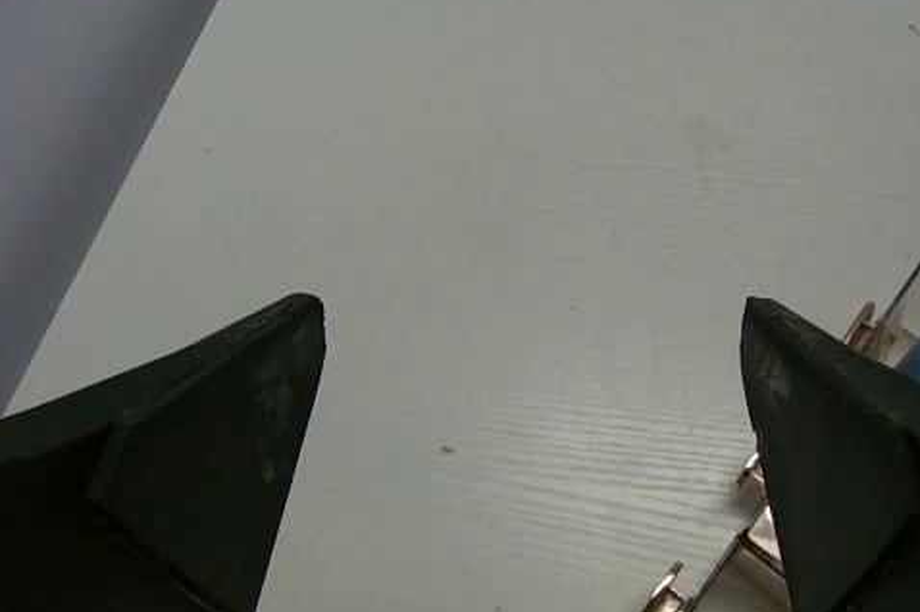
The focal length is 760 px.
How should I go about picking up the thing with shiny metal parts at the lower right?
Shift the wrist toward the lower right first to get it fully in view, then grip it gently, since the right jaw is covering part of it.
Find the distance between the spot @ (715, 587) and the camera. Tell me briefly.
345 millimetres from the camera.
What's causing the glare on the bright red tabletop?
The tabletop isn't red, it's a pale whitish-grey with a faint wood-grain texture.
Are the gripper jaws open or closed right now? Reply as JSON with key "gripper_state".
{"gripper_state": "open"}
